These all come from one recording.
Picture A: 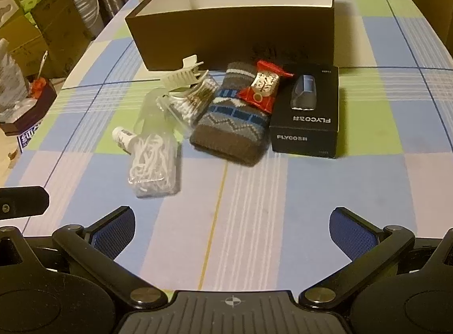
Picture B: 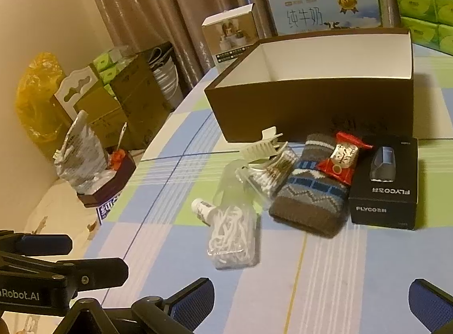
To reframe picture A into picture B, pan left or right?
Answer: left
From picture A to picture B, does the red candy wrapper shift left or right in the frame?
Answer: right
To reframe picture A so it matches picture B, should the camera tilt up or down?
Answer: up
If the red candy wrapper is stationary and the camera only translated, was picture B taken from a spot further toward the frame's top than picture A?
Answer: yes
